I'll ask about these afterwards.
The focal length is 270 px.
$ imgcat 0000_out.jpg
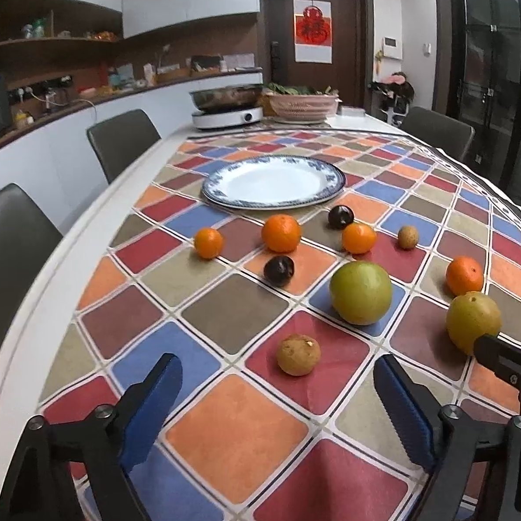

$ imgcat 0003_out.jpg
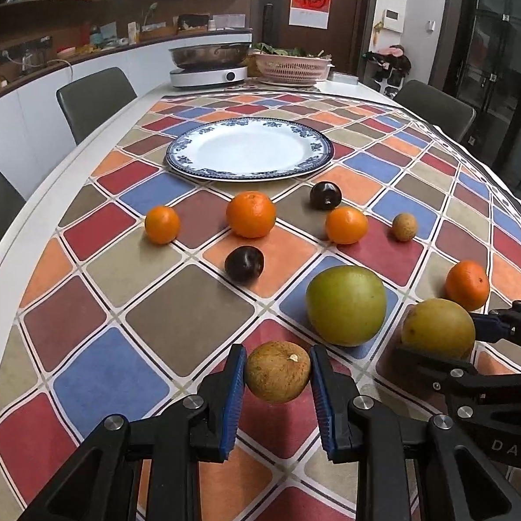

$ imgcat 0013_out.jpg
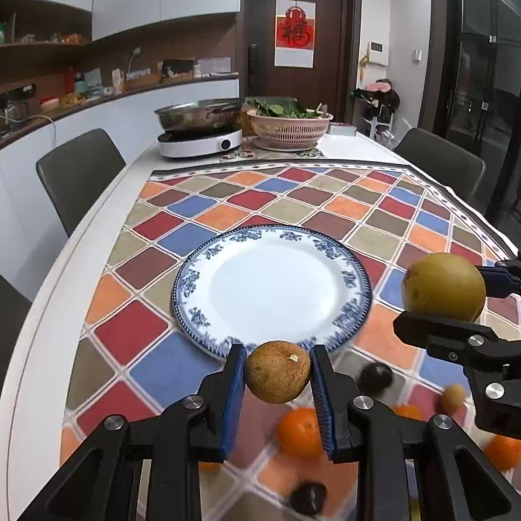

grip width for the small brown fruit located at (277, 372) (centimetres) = 2.6
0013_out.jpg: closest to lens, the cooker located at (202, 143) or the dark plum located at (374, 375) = dark plum
